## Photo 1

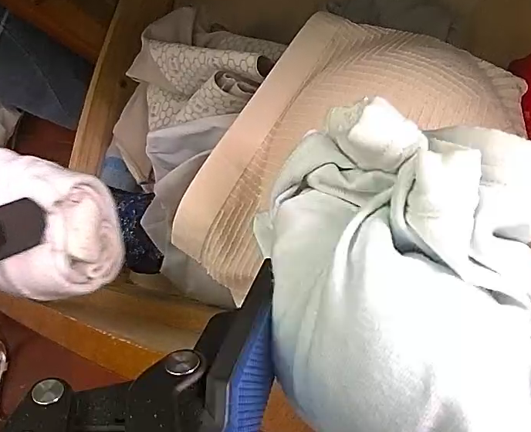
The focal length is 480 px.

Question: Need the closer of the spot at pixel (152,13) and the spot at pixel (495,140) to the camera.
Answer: The spot at pixel (495,140) is closest.

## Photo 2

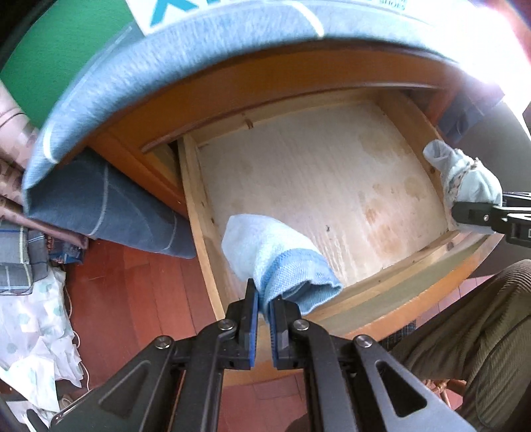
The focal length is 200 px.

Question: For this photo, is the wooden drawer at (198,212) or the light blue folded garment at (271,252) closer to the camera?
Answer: It's the light blue folded garment.

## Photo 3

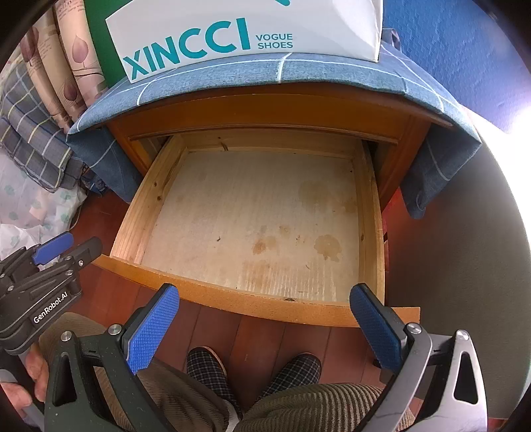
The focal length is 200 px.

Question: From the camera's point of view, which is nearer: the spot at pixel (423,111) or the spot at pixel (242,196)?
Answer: The spot at pixel (423,111) is nearer the lens.

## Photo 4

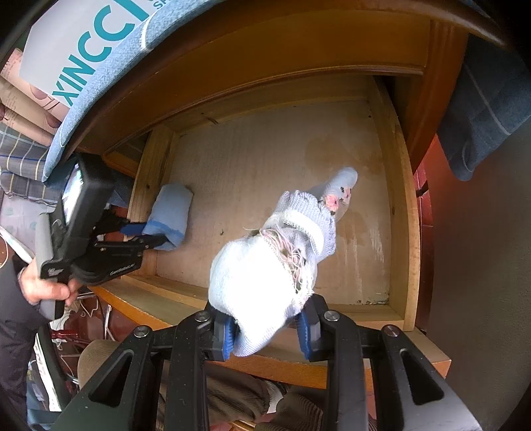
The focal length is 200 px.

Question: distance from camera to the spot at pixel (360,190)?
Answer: Estimated at 8.4 inches.

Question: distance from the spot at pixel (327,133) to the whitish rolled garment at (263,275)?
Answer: I get 9.1 inches.

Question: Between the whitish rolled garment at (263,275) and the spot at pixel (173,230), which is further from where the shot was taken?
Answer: The spot at pixel (173,230) sits farther back.

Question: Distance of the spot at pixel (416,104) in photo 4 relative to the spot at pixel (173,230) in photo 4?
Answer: Roughly 12.1 inches in a straight line.

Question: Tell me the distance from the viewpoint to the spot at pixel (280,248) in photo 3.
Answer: 11.4 inches from the camera.

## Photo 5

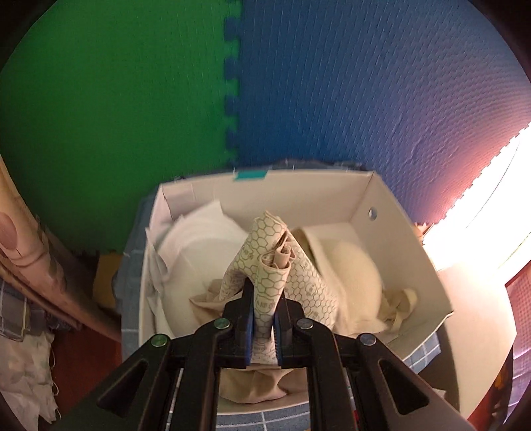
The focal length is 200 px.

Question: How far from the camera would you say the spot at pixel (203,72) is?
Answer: Around 9.7 inches.

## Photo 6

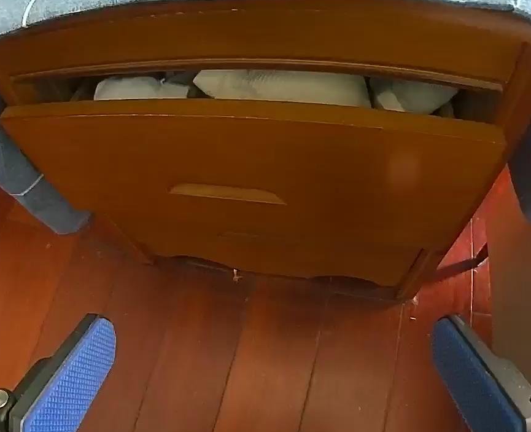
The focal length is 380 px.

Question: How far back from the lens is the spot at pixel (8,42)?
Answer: Maybe 8.8 inches.

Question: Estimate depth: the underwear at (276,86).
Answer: Roughly 10.2 inches.

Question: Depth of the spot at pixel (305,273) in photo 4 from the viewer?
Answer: 3.4 inches from the camera.

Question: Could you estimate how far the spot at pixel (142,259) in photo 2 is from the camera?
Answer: About 21.3 inches from the camera.

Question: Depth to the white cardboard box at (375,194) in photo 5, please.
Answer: About 10.7 inches.

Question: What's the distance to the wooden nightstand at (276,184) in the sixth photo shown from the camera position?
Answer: About 11.7 inches.

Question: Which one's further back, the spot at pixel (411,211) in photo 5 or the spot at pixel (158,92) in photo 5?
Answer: The spot at pixel (411,211) in photo 5, it's more distant.

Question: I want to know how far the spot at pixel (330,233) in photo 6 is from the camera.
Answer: I'd estimate 14.3 inches.

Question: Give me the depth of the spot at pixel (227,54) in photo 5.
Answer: Close to 8.9 inches.

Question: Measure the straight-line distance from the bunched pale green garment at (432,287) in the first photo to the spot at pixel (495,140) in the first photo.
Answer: Around 1.4 inches, point to point.

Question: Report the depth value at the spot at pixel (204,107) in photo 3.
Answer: Looks like 7.7 inches.

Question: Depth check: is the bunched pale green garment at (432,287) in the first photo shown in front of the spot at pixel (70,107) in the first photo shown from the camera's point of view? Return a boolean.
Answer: True

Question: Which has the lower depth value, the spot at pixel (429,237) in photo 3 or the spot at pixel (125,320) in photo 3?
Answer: The closer one is the spot at pixel (429,237) in photo 3.

